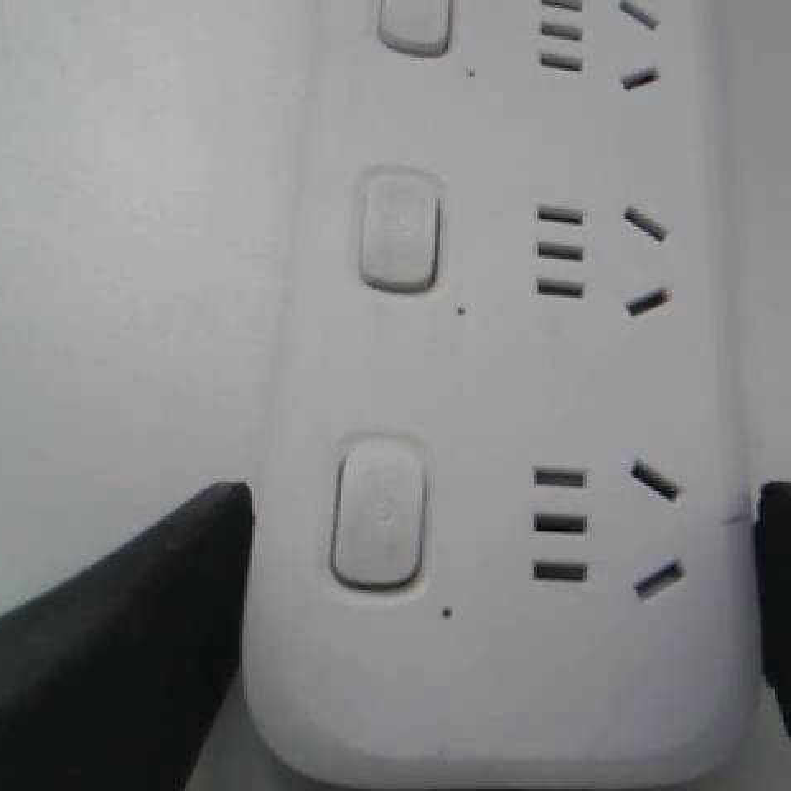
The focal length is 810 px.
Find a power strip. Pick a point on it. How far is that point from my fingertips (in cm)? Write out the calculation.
Where the fingertips would meet: at (511, 574), depth ≈ 12.0 cm
Power strip: at (500, 597), depth ≈ 10.7 cm
Forward = object depth - fingertip depth = 10.7 - 12.0 = -1.3 cm
Right of the fingertips ≈ -0.2 cm
Down from the fingertips ≈ 0.0 cm
Straight-line distance = √(forward² + right² + down²) = √((-1.3)² + (-0.2)² + 0.0²) = 1.3 cm
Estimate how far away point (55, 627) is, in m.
0.077
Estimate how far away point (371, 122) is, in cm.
12.6
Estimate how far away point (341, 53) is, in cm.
12.9
